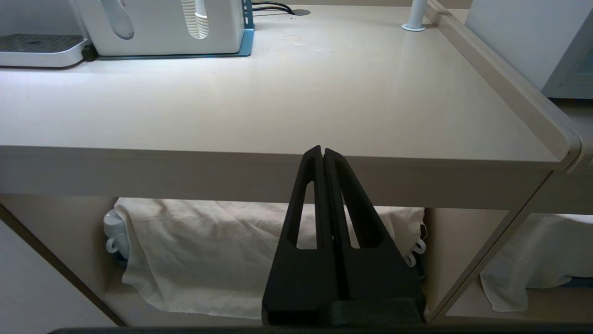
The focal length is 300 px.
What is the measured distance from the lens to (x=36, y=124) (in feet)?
1.38

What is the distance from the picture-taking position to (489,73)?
0.52 meters

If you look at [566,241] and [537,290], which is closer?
[566,241]

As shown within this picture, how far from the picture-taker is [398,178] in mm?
396

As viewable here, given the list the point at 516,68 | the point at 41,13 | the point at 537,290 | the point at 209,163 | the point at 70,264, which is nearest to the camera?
the point at 209,163

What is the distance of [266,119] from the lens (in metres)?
0.43

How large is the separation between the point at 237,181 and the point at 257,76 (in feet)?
0.71

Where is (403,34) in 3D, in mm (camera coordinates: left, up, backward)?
(-244, 314, -691)

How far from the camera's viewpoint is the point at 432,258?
2.321ft

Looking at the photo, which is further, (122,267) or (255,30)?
(122,267)

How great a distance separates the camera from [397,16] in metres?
0.79

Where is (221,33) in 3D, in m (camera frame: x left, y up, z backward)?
(0.142, 0.261, -0.569)

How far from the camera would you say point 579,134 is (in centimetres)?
36.6

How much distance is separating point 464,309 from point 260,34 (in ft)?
2.67

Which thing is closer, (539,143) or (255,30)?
(539,143)

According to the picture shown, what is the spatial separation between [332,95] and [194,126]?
0.22 metres

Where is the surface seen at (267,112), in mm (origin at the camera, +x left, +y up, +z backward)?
(43, 86, -445)

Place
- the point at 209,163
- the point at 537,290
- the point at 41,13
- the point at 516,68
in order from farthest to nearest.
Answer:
the point at 537,290 → the point at 41,13 → the point at 516,68 → the point at 209,163

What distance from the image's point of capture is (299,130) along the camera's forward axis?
1.358 ft

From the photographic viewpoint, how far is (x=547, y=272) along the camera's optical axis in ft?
2.33

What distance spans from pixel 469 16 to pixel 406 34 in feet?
0.45

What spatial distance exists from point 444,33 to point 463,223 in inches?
16.96

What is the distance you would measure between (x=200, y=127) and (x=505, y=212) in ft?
1.54
